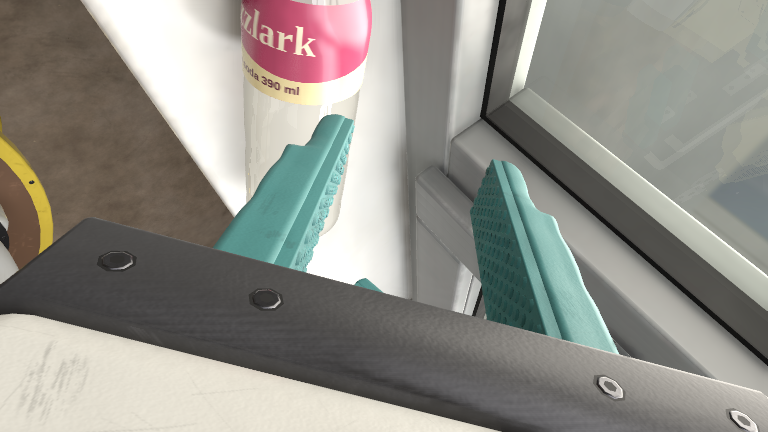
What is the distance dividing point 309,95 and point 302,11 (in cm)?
3.6

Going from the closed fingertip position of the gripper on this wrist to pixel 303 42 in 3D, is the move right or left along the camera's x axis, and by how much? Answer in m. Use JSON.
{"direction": "left", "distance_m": 0.043}

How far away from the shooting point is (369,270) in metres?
0.565

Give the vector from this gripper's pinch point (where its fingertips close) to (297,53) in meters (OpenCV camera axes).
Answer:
(-0.046, -0.048, 0.016)

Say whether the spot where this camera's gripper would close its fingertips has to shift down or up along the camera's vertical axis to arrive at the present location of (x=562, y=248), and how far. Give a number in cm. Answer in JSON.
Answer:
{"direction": "down", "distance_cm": 2.6}

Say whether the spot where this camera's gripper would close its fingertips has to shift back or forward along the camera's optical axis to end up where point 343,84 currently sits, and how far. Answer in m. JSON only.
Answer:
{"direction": "forward", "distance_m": 0.035}

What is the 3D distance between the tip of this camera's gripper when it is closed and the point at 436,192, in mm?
182

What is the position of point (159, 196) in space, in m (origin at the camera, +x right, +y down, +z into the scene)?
(-0.909, -0.079, 2.020)

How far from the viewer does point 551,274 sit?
0.384 feet

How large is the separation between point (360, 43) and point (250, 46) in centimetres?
4.6

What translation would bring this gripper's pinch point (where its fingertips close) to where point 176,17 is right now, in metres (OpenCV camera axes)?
(-0.099, -0.066, 0.027)

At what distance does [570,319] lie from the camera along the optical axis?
0.336ft

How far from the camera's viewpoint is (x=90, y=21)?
1.386 meters

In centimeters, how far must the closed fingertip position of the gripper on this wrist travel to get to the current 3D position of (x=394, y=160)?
23.8

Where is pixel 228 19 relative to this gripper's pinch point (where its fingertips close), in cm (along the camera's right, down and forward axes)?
(-8.2, -7.2, 4.3)

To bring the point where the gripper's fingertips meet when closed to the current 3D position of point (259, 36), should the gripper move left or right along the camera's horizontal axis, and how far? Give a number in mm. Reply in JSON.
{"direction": "left", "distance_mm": 62}

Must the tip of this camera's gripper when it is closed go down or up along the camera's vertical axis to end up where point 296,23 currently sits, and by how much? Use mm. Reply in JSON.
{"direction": "up", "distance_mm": 57}

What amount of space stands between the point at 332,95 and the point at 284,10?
41mm

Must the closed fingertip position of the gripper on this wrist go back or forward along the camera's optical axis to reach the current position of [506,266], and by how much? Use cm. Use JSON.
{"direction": "back", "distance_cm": 5.3}

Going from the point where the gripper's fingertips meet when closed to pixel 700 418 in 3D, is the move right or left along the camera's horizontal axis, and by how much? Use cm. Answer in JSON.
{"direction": "right", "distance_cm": 3.4}
